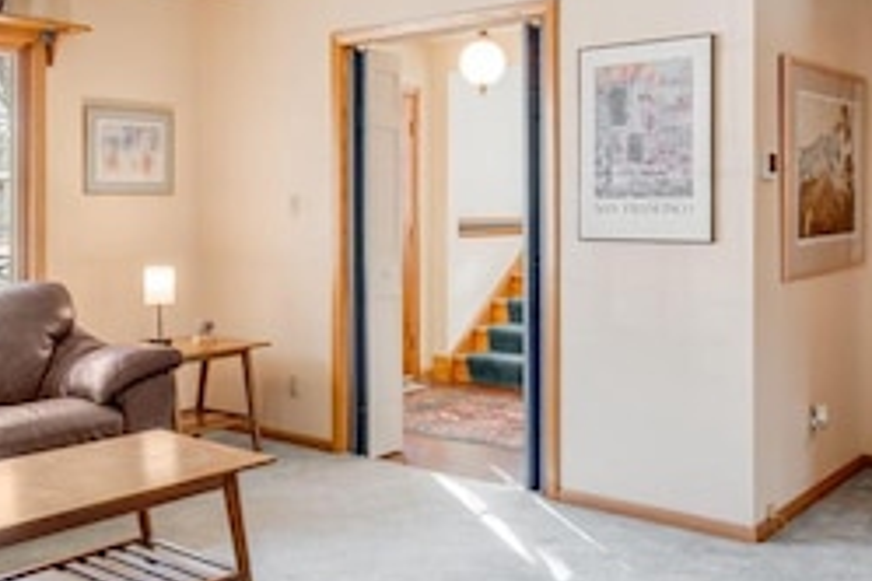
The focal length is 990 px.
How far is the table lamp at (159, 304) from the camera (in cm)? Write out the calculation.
Opposite edges: (158, 263), (158, 342)
True size: about 40.2 cm
Apparent size = 342 - 263 = 79 px
Depth = focal length * true size / apparent size = 990 * 40.2 / 79 = 503.8 cm
